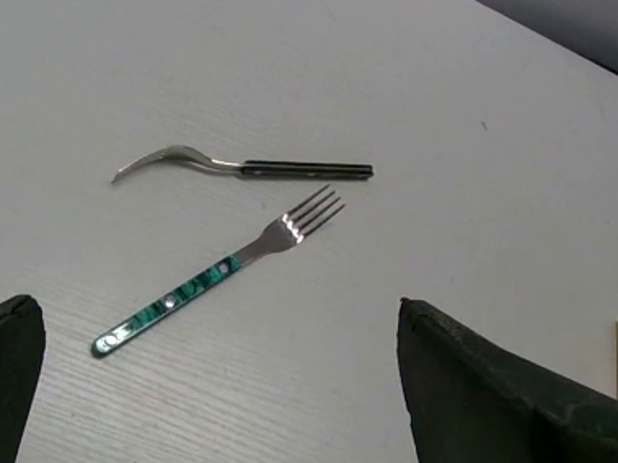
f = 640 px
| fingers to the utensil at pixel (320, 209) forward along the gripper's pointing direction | 25.8 centimeters |
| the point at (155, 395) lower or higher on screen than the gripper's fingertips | Lower |
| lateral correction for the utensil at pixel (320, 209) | Right |
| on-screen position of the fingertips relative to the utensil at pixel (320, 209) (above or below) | Below |
